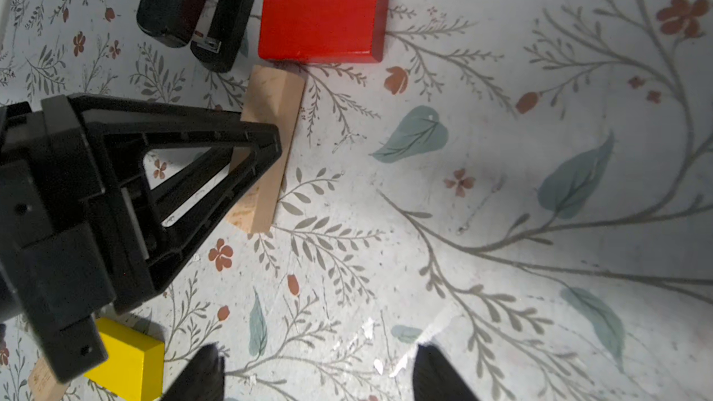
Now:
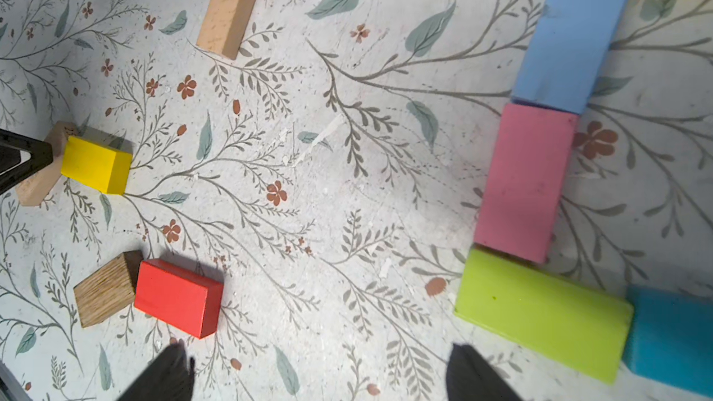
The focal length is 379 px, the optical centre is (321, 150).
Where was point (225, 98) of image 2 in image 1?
[275, 271]
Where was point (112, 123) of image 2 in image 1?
hidden
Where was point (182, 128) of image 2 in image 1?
[223, 311]
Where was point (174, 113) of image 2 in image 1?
[209, 289]
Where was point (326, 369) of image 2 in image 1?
out of view
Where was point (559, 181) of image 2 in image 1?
out of view
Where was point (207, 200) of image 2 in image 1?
out of view
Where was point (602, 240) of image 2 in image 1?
out of view
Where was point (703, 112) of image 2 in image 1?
out of view
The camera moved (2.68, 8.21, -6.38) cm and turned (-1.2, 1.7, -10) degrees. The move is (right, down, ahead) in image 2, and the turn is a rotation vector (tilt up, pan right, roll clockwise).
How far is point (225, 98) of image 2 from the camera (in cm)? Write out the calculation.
In image 1: (275, 271)
Lens distortion: small, but non-square pixels can throw off triangulation
Depth by eye ≈ 25.8 cm
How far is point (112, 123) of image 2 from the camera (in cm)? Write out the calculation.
In image 1: hidden, so can't triangulate
Depth by eye ≈ 30.4 cm
